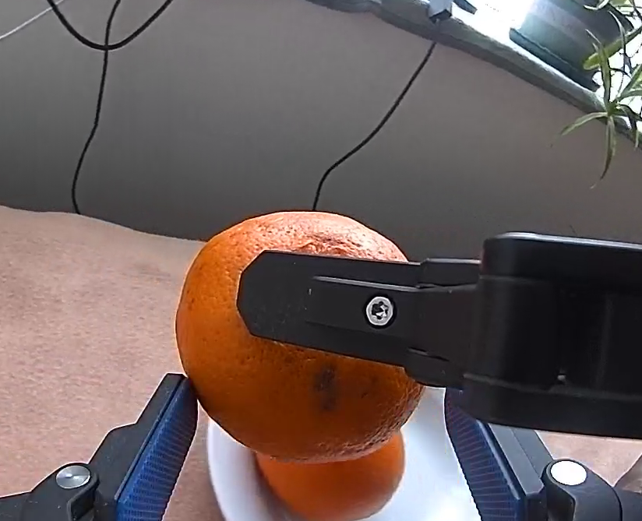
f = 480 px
Measured in 3D, the distance from the spot at pixel (61,336) to the spot at pixel (418,28) is 37.7 cm.
Relative to the camera, the spot at pixel (418,28) sits at a depth of 39.3 cm.
From the camera's viewpoint, the farther of the spot at pixel (113,417) and the spot at pixel (142,131) is the spot at pixel (142,131).
In terms of distance to the camera, between the spot at pixel (61,336) and the spot at pixel (629,363) the larger belongs to the spot at pixel (61,336).
The depth of the spot at pixel (487,105) is 46.5 cm.
Measured from the camera, the spot at pixel (305,37) is 37.6 cm away.
